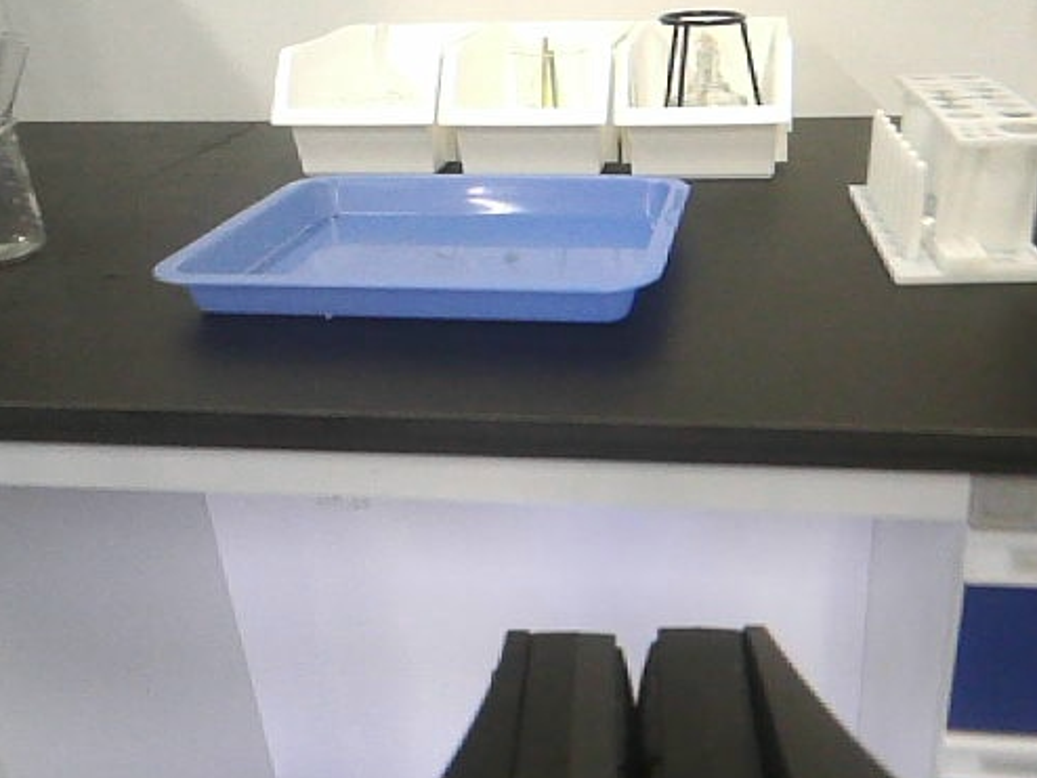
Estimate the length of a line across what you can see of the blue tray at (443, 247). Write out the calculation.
Actual size ≈ 32.7 cm
Opposite edges: (192, 244), (668, 250)
Size in pixels = √((668 − 192)² + (250 − 244)²) = 476 px
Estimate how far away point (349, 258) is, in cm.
78.1
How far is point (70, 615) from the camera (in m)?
0.85
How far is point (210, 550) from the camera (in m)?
1.07
